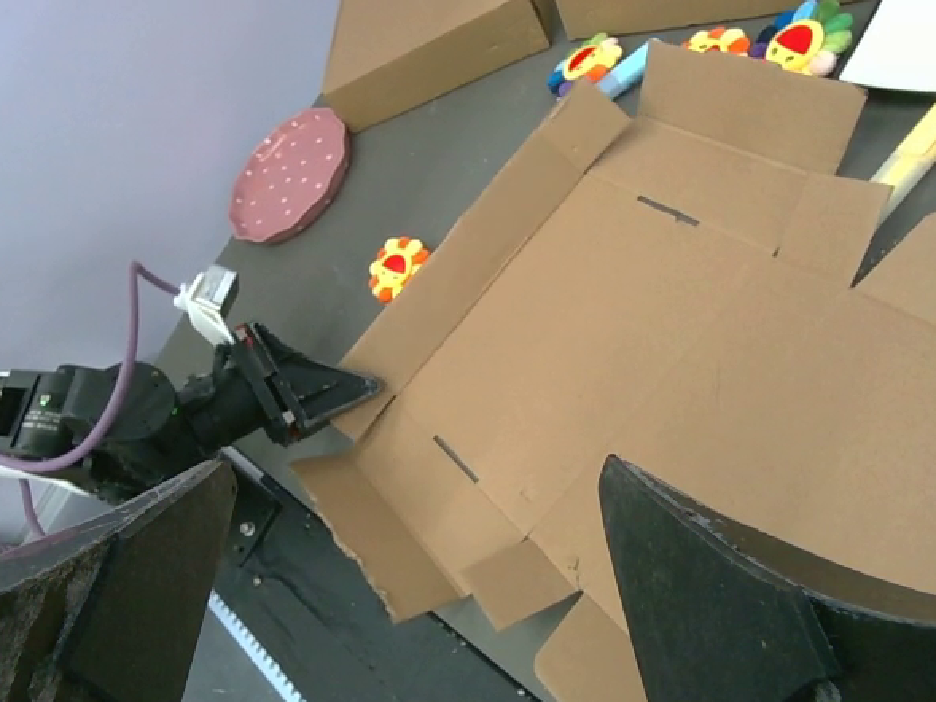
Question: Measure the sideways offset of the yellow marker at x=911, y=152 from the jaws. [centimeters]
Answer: Maybe 30.9 cm to the right.

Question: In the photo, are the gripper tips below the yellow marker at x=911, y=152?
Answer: Yes.

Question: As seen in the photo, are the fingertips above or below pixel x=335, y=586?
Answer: In the photo, the fingertips are above pixel x=335, y=586.

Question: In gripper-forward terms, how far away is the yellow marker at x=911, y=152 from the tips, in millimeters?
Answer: I'd say 284 mm.

